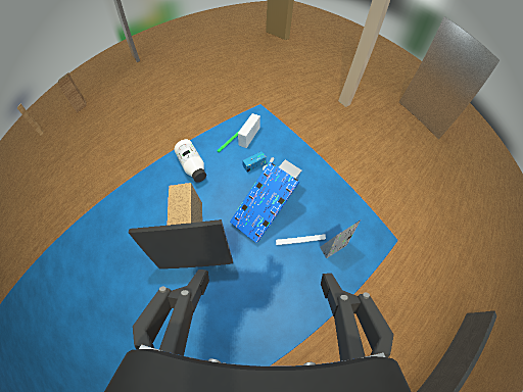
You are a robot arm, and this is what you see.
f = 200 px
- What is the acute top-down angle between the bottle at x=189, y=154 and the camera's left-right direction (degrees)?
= 56
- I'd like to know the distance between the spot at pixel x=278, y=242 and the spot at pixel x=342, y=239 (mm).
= 123
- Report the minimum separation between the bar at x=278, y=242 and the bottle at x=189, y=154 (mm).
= 202
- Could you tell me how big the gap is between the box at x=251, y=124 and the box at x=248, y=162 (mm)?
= 42
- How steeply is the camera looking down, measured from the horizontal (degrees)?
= 64
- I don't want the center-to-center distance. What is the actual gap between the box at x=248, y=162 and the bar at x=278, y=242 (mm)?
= 167
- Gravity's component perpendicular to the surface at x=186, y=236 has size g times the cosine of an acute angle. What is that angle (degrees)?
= 71
